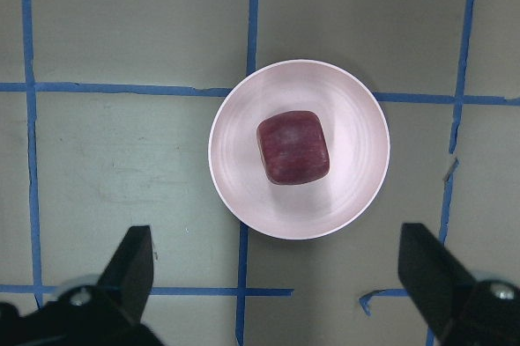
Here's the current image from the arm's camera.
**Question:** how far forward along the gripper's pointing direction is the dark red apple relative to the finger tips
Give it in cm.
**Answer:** About 22.6 cm.

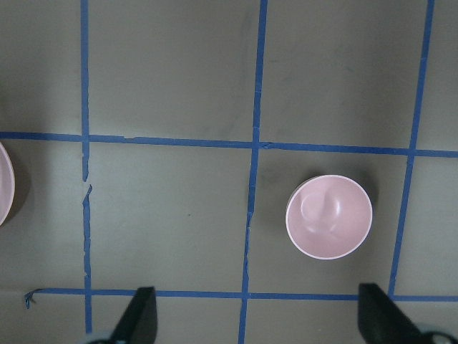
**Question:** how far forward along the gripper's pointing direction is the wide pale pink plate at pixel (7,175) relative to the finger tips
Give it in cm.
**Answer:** About 29.3 cm.

